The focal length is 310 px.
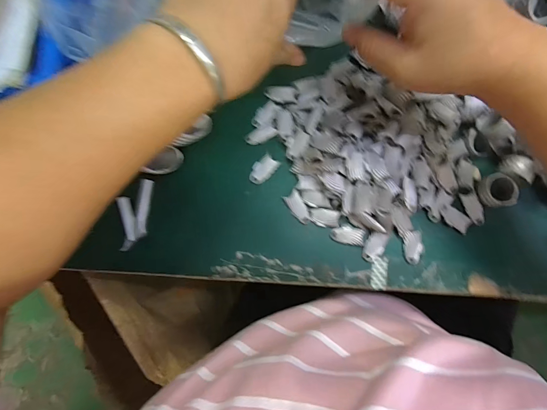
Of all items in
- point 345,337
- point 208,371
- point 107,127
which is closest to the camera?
point 107,127

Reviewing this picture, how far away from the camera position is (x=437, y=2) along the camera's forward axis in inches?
6.23

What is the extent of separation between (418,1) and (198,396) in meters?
0.255

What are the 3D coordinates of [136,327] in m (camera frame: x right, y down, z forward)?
(-0.161, 0.145, 0.381)

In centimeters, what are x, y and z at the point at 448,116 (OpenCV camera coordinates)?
(15.6, -7.9, 26.4)

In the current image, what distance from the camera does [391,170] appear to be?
0.862ft

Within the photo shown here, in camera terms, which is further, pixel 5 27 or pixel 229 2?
pixel 5 27

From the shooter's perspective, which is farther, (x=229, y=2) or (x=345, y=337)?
(x=345, y=337)

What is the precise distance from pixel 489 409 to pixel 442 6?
22.1 centimetres

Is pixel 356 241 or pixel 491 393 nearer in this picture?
pixel 491 393

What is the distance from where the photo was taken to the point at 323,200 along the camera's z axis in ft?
0.915

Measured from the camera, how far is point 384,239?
27.3 centimetres

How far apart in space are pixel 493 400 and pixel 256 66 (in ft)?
0.787

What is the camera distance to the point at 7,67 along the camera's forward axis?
216 mm

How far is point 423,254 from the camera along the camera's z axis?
271 mm

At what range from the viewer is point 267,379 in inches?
7.54

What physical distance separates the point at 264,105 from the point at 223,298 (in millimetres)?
392

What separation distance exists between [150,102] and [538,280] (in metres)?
0.340

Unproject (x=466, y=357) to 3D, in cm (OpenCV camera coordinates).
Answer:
(12.9, 10.2, 19.7)

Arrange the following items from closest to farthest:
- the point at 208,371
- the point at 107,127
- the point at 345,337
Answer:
the point at 107,127 → the point at 208,371 → the point at 345,337

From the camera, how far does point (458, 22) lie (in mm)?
160

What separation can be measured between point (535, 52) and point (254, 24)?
0.520 ft

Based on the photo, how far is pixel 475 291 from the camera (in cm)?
26.4
